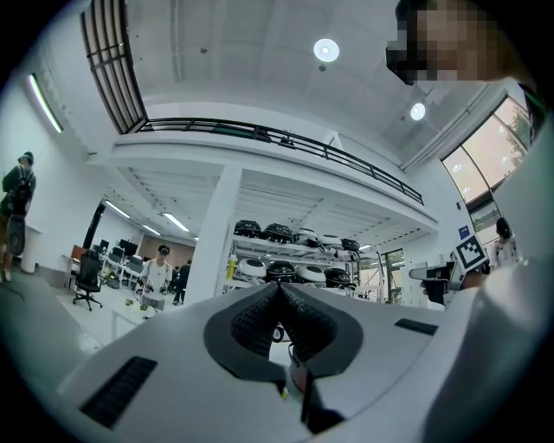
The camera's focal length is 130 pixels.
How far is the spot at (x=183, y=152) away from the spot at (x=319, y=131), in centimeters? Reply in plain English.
My estimate is 377 cm.
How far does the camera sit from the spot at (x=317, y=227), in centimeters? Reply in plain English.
Around 346 cm.
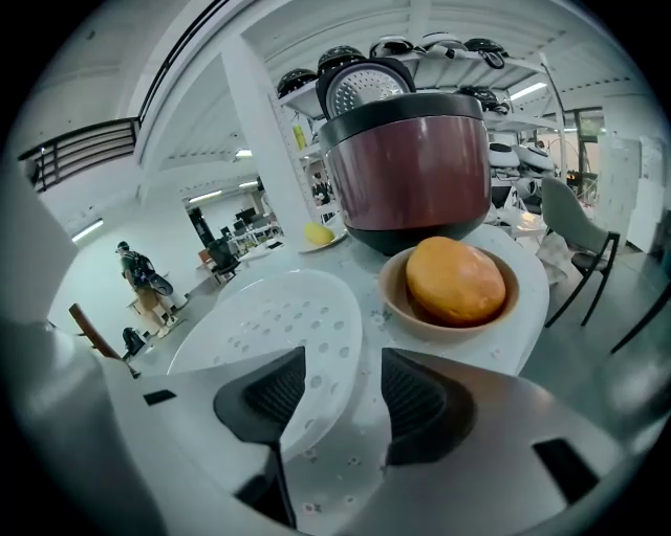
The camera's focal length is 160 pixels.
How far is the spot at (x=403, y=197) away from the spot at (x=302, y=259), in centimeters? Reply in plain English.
My estimate is 28 cm.
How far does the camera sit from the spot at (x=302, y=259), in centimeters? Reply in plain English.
Around 38 cm.
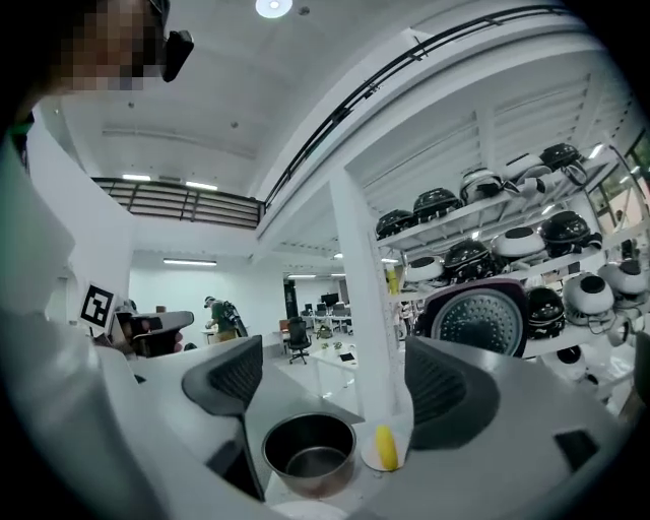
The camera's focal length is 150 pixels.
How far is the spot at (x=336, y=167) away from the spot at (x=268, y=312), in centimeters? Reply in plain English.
My estimate is 415 cm.
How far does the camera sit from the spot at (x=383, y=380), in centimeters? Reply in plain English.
Around 96 cm.
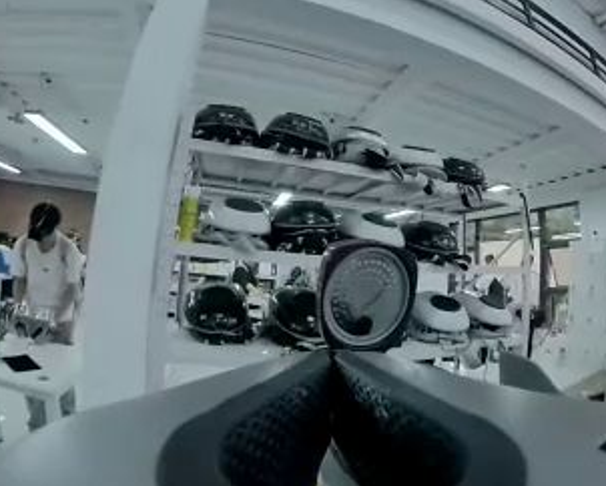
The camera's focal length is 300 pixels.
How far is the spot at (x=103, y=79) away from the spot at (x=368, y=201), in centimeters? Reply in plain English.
My estimate is 273 cm.
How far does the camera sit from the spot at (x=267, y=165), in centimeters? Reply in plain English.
Around 144 cm.
